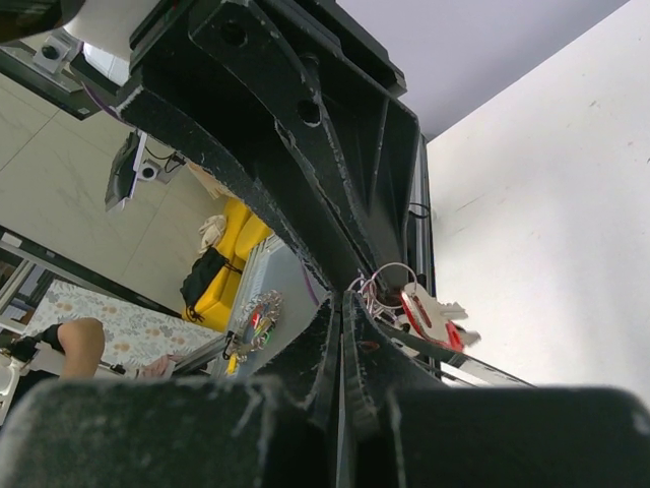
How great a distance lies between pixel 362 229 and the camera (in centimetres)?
16.7

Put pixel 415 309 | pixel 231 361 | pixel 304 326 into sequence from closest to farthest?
1. pixel 415 309
2. pixel 304 326
3. pixel 231 361

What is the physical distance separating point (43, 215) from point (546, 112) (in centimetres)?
266.9

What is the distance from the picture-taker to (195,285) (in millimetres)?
2662

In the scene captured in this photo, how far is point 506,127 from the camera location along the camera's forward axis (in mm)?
637

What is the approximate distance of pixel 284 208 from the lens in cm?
17.7

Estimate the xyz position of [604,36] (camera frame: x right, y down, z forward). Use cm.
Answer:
(38.4, -28.5, 57.8)

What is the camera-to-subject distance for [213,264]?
2655mm

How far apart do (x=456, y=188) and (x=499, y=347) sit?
0.281 m

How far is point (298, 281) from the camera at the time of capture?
2.900 ft

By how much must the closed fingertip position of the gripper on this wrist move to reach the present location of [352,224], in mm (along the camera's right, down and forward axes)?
(5, -27, 18)

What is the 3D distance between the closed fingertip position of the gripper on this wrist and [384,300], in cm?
3.1

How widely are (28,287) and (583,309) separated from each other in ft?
9.323

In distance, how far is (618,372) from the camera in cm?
34.8

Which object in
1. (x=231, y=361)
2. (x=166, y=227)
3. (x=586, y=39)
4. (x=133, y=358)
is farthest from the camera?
(x=166, y=227)

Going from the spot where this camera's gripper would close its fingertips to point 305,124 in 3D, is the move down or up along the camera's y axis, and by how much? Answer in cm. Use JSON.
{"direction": "up", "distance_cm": 6.1}

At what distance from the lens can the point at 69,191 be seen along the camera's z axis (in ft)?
8.561

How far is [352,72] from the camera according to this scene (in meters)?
0.168

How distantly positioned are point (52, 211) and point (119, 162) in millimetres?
2037

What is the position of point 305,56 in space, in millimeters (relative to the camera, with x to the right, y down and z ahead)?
(-7, -66, 156)

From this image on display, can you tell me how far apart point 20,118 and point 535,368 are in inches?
118.90

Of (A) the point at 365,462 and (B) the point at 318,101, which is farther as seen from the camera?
(B) the point at 318,101

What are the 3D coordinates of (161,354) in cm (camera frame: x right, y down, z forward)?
(-91.2, 61.9, 249.5)

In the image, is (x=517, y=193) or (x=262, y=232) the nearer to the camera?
(x=517, y=193)

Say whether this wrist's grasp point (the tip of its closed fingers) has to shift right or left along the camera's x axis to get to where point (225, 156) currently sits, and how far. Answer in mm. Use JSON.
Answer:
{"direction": "left", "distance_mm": 45}

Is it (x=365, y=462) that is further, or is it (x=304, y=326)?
(x=304, y=326)

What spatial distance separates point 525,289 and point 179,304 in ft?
8.542
